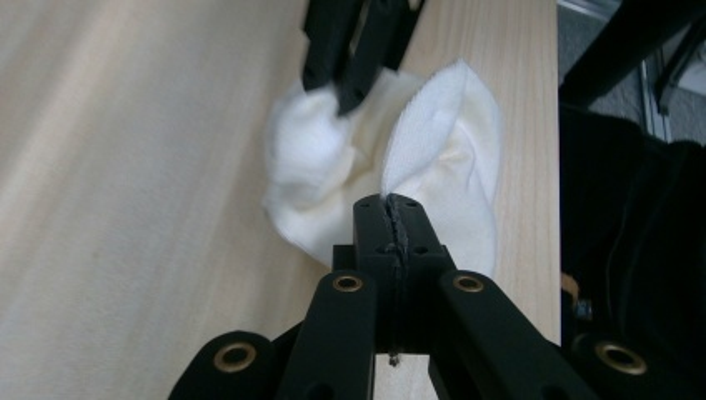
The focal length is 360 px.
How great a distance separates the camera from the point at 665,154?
0.286 meters

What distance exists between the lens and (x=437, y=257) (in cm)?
7.6

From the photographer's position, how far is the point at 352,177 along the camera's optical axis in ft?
0.356

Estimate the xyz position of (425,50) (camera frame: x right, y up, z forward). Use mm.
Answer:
(34, 71, 171)

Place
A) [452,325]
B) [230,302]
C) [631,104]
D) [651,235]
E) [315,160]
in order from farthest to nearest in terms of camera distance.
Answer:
[631,104], [651,235], [230,302], [315,160], [452,325]

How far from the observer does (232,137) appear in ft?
0.455

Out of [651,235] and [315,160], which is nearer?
[315,160]

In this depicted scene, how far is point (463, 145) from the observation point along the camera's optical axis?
0.119 meters

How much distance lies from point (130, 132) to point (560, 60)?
1.203 metres

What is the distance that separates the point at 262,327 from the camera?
0.121 metres

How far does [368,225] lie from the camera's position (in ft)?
0.286

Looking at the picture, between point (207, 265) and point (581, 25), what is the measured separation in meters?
1.374

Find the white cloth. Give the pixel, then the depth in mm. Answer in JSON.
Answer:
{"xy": [442, 142], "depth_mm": 109}

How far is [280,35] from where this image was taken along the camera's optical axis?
0.157m

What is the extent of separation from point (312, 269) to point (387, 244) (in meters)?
0.056

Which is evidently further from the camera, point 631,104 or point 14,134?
point 631,104

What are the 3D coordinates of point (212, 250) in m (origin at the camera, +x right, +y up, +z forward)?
(-0.049, -0.017, 0.125)

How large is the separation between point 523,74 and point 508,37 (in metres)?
0.022
